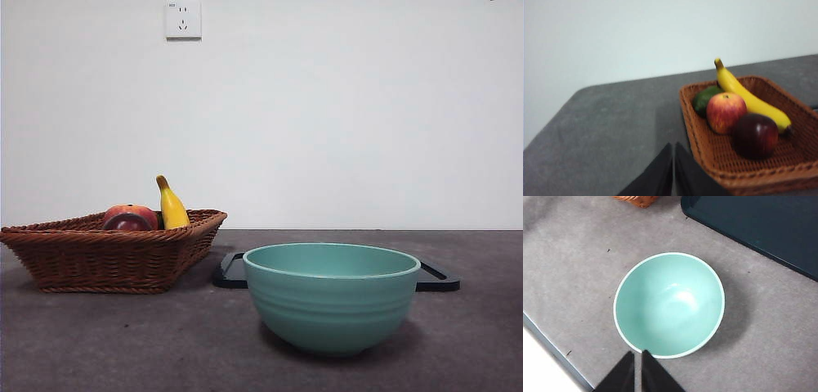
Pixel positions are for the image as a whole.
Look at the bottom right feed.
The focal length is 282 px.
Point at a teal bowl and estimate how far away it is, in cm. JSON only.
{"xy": [669, 305], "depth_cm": 35.3}
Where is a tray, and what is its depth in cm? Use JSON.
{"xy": [769, 198], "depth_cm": 36.6}
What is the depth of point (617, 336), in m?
0.36
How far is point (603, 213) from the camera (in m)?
0.45
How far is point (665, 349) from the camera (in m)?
0.31
